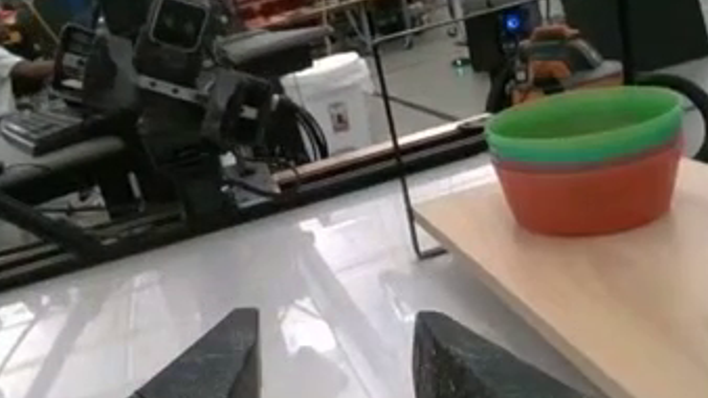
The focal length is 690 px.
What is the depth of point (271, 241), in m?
0.652
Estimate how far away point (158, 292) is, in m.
0.606
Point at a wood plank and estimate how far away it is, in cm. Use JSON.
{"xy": [656, 304], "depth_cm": 32.4}
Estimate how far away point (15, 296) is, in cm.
68.4
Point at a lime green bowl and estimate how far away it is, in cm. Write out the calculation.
Location: (606, 135)
Endpoints: (486, 132), (680, 119)
Span in pixels = √((680 - 486)² + (132 - 119)²) = 194 px
True span ≈ 11.4 cm
Depth = focal length × true span / span in pixels = 690 × 11.4 / 194 = 40.5 cm
